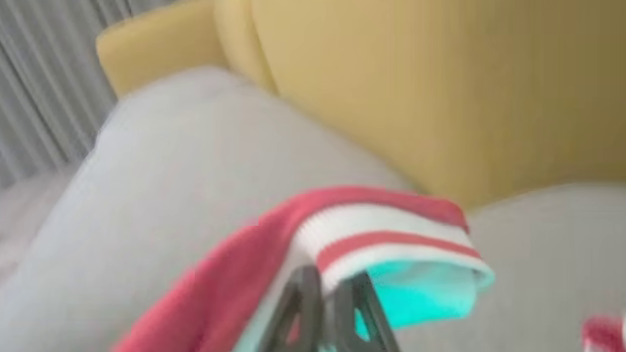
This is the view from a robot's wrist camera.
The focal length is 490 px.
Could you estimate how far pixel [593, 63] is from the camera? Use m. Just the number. 0.472
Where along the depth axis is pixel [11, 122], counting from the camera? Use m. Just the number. 3.307
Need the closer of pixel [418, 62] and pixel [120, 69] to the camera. pixel [418, 62]
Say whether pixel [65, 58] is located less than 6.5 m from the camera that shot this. Yes
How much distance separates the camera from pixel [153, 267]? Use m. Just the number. 0.528
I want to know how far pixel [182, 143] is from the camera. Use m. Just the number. 0.957
